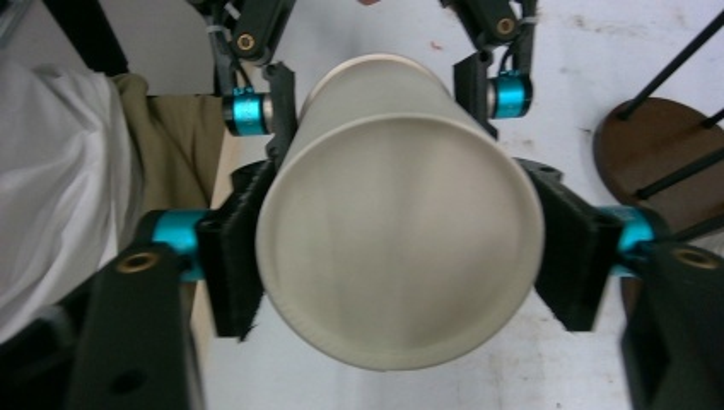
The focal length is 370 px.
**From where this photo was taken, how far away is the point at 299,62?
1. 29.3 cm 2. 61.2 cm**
1. 29.3 cm

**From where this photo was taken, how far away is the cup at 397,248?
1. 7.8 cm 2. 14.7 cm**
1. 7.8 cm

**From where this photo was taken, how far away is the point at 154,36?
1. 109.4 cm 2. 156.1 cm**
1. 109.4 cm

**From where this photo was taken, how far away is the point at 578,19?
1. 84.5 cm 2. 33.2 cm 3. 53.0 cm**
2. 33.2 cm

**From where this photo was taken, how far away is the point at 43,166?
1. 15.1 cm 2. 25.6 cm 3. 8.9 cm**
2. 25.6 cm

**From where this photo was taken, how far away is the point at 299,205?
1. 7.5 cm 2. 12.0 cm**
1. 7.5 cm

